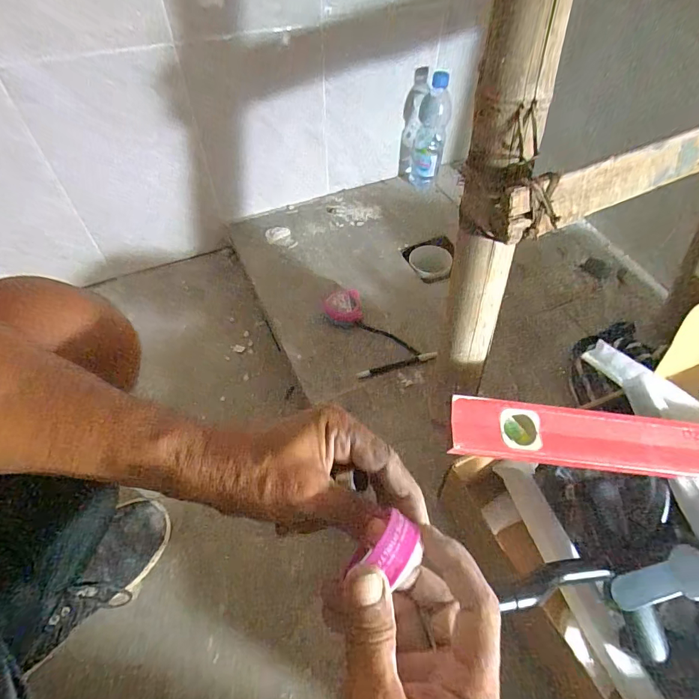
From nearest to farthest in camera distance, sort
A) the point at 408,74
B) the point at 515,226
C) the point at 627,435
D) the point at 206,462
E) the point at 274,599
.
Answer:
1. the point at 206,462
2. the point at 515,226
3. the point at 627,435
4. the point at 274,599
5. the point at 408,74

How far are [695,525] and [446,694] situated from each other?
41.7 centimetres

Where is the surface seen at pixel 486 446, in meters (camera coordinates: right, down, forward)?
(0.144, 0.101, 0.436)

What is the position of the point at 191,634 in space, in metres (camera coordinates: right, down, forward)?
(-0.209, 0.376, 0.551)

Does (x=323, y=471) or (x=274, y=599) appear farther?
(x=274, y=599)

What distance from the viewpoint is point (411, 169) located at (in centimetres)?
102.5

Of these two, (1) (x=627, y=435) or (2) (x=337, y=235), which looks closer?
(1) (x=627, y=435)

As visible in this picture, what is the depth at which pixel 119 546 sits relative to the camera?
1.855 ft

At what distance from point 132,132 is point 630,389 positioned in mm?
876

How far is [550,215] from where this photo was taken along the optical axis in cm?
41.7

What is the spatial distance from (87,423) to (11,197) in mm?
680

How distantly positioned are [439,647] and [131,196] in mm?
869

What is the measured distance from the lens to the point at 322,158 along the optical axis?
3.063ft

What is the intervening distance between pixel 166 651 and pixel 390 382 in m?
0.474

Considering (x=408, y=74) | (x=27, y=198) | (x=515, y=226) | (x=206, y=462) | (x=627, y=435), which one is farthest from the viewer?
(x=408, y=74)

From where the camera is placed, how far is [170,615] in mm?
562

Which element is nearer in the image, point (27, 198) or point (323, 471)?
point (323, 471)

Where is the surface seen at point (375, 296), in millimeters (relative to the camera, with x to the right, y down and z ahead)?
(48, -97, 773)

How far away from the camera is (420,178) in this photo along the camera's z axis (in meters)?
0.989

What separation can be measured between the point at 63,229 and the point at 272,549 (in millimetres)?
693

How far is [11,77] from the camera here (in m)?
0.604

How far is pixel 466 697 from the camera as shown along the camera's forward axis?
0.646ft

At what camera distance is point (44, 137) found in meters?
0.679
